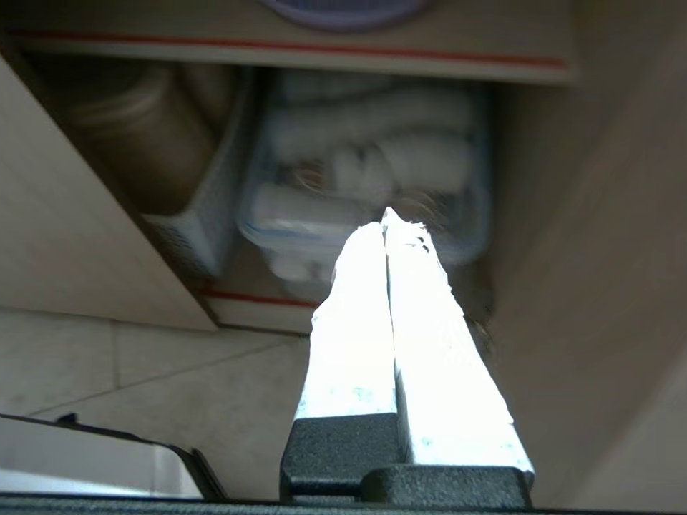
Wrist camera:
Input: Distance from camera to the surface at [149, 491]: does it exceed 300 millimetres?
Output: Yes
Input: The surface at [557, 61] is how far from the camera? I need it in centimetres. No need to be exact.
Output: Approx. 39 centimetres
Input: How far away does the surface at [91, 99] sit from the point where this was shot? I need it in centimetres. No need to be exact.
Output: Approx. 51 centimetres
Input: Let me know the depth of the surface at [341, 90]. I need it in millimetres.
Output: Approx. 679 millimetres
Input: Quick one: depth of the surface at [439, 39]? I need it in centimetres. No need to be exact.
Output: Approx. 41 centimetres
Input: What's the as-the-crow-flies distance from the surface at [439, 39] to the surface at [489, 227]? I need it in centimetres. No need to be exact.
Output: Approx. 23 centimetres
